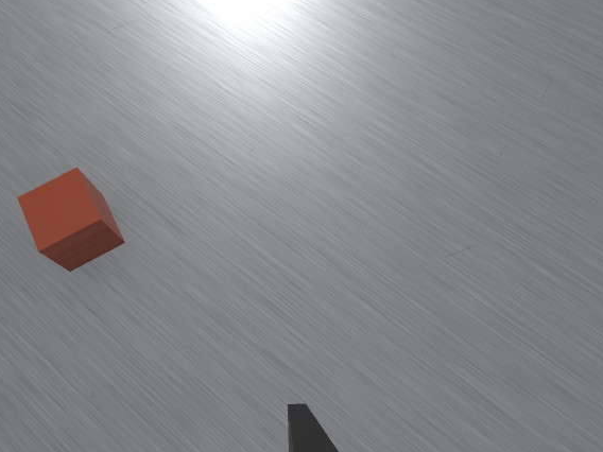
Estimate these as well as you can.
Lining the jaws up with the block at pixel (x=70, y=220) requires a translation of 50 millimeters left and 31 millimeters up.
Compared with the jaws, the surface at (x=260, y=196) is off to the right.
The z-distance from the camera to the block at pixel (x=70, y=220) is 205 millimeters.
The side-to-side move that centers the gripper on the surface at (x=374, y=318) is 72 millimeters right.
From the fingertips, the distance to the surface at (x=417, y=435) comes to 128 millimeters.
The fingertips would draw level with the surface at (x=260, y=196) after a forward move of 139 millimeters.
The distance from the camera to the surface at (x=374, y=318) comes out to 207 millimeters.
